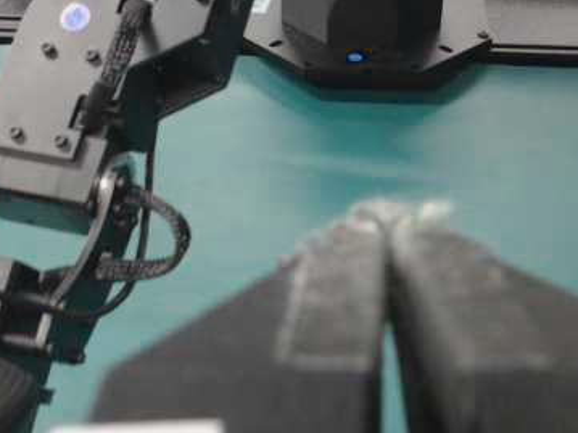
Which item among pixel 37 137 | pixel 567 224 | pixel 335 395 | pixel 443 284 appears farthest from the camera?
pixel 567 224

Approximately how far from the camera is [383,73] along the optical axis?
725mm

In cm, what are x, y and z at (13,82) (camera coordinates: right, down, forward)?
(-8.8, -4.3, 33.9)

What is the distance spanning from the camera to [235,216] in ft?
2.039

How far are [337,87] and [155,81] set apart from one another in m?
0.385

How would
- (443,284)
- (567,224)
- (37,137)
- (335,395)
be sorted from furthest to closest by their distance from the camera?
(567,224) > (37,137) > (443,284) > (335,395)

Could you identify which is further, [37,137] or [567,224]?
[567,224]

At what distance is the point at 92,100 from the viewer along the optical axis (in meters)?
0.330

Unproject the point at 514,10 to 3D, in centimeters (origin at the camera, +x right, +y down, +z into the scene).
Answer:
(18.3, -16.8, 83.9)

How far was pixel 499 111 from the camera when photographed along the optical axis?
0.723m

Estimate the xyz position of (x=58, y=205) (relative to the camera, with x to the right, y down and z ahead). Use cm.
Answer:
(-7.0, -0.3, 32.3)

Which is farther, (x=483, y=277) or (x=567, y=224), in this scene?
(x=567, y=224)

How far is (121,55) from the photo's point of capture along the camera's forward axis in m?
0.341

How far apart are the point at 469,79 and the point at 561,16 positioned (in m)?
0.129

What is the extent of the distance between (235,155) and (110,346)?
18.6 cm

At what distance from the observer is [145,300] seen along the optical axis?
1.838ft

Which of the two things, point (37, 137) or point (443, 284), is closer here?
point (443, 284)

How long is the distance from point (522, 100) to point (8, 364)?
20.43 inches

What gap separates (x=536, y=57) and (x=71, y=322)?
0.542 meters

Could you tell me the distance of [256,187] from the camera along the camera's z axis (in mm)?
647

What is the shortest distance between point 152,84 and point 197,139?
32.7 centimetres

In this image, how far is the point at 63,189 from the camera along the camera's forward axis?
1.054 ft

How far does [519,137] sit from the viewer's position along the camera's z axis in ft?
2.289
